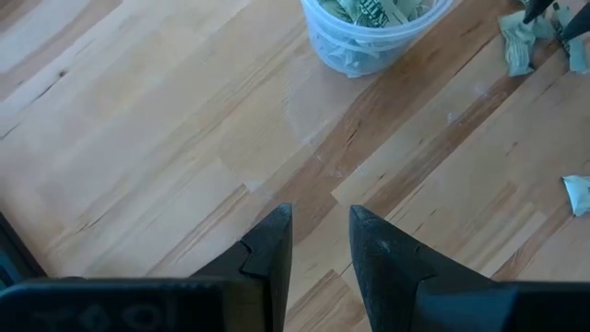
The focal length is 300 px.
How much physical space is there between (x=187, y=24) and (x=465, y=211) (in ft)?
0.961

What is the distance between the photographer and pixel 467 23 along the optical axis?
0.263 meters

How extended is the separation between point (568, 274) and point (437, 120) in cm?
15.4

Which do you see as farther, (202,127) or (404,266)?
(202,127)

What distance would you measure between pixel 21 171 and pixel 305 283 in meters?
0.266

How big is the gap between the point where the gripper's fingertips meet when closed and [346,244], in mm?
139

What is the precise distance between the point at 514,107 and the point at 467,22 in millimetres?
86

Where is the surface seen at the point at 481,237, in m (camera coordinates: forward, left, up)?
(0.235, -0.147, -0.054)

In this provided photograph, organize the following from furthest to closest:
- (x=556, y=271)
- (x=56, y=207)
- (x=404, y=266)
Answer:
1. (x=56, y=207)
2. (x=556, y=271)
3. (x=404, y=266)

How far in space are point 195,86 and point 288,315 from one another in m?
0.209

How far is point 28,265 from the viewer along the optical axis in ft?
0.798

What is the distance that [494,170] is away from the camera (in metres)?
0.243

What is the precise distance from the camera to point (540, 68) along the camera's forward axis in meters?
0.254

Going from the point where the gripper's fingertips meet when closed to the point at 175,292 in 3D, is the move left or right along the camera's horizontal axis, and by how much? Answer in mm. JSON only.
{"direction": "left", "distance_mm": 24}

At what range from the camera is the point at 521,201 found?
0.238 m

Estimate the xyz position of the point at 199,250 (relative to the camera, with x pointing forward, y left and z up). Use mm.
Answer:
(244, 80, -67)

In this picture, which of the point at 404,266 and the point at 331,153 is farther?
the point at 331,153

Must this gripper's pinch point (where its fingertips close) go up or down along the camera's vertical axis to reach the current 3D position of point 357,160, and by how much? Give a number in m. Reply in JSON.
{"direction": "up", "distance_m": 0.026}

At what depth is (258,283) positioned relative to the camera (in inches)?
2.26

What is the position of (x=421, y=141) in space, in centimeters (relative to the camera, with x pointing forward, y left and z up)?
(24.9, -10.4, 2.3)

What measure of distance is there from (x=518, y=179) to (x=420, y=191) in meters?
0.080

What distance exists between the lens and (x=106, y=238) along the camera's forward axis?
0.815ft

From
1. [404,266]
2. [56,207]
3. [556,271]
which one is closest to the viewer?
[404,266]

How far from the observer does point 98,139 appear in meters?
0.262

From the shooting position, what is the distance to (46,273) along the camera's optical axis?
24.6cm

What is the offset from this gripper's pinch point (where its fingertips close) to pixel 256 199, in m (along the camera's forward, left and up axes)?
(0.139, 0.043, -0.006)

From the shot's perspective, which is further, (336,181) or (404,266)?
(336,181)
